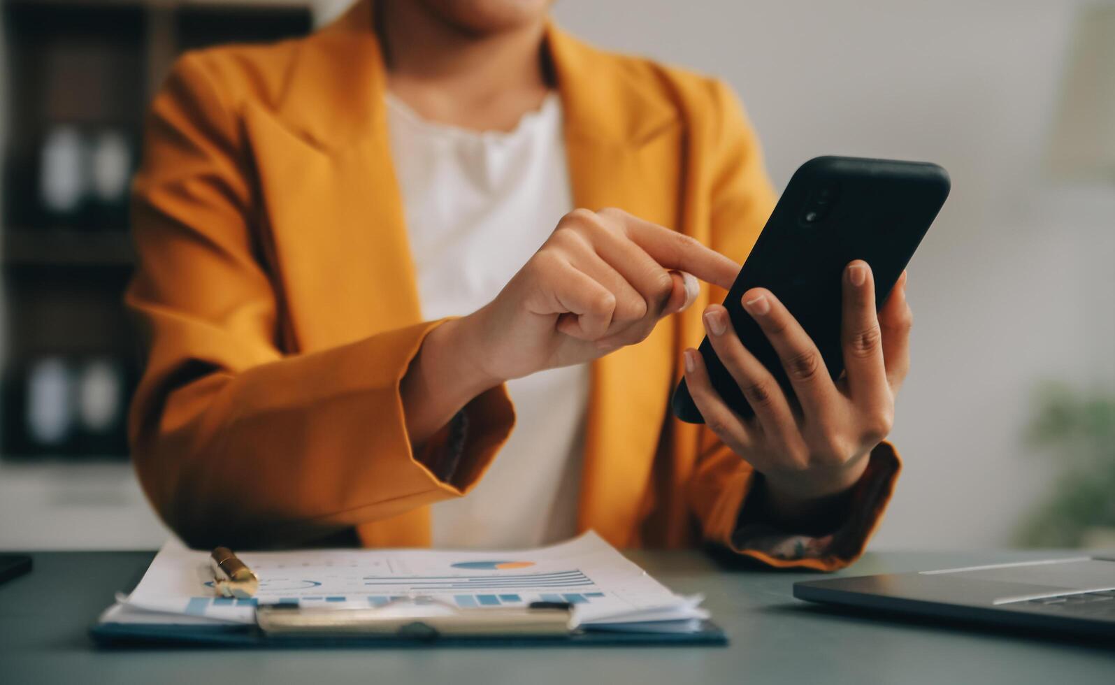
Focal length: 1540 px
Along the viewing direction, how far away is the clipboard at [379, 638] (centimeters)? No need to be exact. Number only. 63
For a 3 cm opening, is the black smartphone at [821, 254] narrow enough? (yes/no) No.
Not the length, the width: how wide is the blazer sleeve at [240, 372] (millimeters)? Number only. 195
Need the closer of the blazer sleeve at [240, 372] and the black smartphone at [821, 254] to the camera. black smartphone
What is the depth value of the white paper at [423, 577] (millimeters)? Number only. 742
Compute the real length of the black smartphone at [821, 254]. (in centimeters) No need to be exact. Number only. 17
